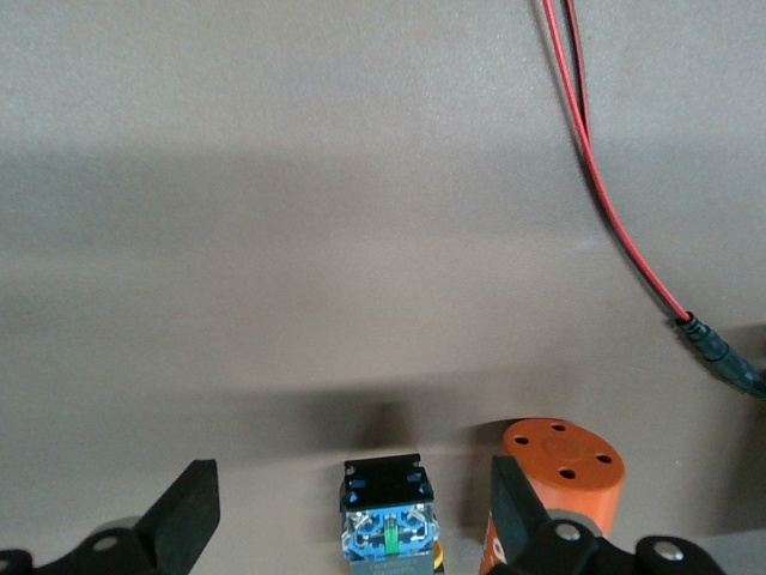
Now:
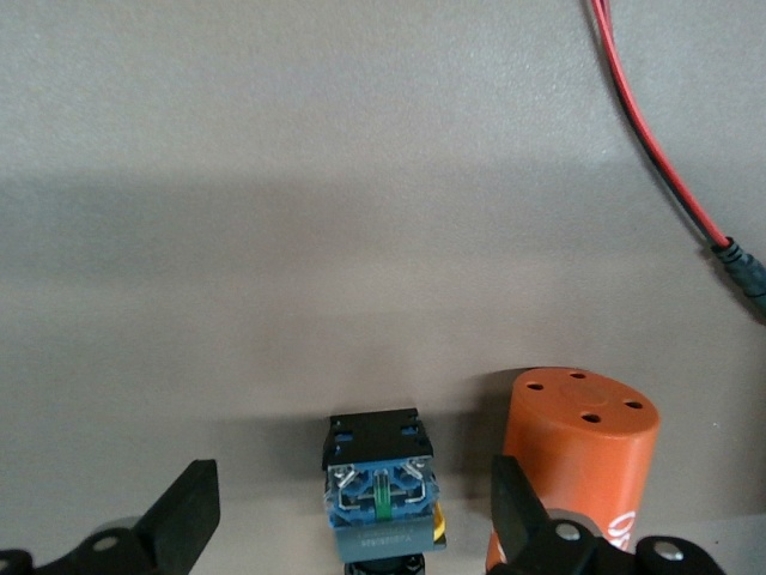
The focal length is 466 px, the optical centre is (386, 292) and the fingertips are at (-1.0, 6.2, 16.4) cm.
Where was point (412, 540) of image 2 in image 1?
[415, 571]
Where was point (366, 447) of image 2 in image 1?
[377, 494]
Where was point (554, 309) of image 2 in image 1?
[539, 371]
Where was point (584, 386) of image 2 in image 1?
[563, 439]
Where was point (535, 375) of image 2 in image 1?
[522, 427]
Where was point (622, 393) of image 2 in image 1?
[596, 446]
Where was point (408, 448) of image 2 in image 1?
[413, 494]
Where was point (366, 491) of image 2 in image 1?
[377, 531]
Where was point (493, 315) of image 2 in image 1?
[487, 376]
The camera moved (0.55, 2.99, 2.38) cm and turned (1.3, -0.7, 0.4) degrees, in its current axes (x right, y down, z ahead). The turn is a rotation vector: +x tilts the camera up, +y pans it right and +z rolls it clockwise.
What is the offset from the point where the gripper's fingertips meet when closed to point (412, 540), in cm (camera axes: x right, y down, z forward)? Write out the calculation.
In image 1: (415, 571)
Lens distortion: small
With the camera's turn undone = (415, 571) rotated by (-1.3, 0.7, -0.4) degrees = (423, 586)
Parallax in y = 586 - 540 = 46 px
Pixels from centre = 586 - 292 = 294 px
Depth = (focal length * move down - pixels from centre * move ahead) / parallax = (466 * 2.99 - 294 * 2.38) / 46 = (1393.34 - 699.72) / 46 = 693.62 / 46 = 15.1 cm
Right of the camera = (x - centre x) * depth / focal length = (412 - 386) * 15.1 / 466 = 0.8 cm
Down from the camera = (y - centre y) * depth / focal length = (540 - 292) * 15.1 / 466 = 8.0 cm
Offset = (right, down, depth) - fingertips = (0.8, 8.0, 15.1) - (-1.0, 6.2, 16.4) = (1.8, 1.8, -1.3) cm
If I closed now, would that point be between the fingertips? maybe
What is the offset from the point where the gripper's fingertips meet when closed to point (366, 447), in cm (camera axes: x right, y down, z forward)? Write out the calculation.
In image 1: (377, 494)
Lens distortion: small
With the camera's turn undone = (377, 494) rotated by (-1.3, 0.7, -0.4) degrees = (384, 507)
Parallax in y = 507 - 447 = 60 px
Pixels from centre = 507 - 292 = 215 px
Depth = (focal length * move down - pixels from centre * move ahead) / parallax = (466 * 2.99 - 215 * 2.38) / 60 = (1393.34 - 511.7) / 60 = 881.64 / 60 = 14.7 cm
Right of the camera = (x - centre x) * depth / focal length = (366 - 386) * 14.7 / 466 = -0.6 cm
Down from the camera = (y - centre y) * depth / focal length = (447 - 292) * 14.7 / 466 = 4.9 cm
Offset = (right, down, depth) - fingertips = (-0.6, 4.9, 14.7) - (-1.0, 6.2, 16.4) = (0.4, -1.3, -1.7) cm
If I closed now, would that point be between the fingertips? maybe
